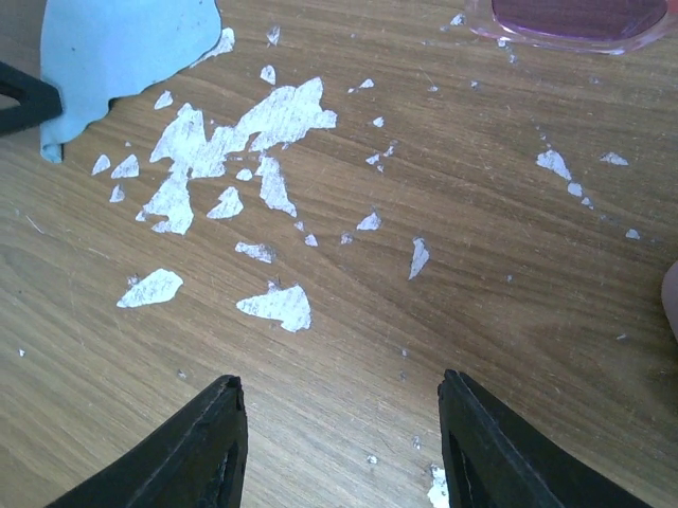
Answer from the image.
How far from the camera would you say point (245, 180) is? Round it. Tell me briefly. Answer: That's 7 inches.
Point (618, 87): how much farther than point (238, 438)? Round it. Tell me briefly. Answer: It's 2 inches farther away.
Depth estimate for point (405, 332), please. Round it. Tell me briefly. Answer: About 6 inches from the camera.
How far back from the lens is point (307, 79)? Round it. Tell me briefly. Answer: Its depth is about 7 inches.
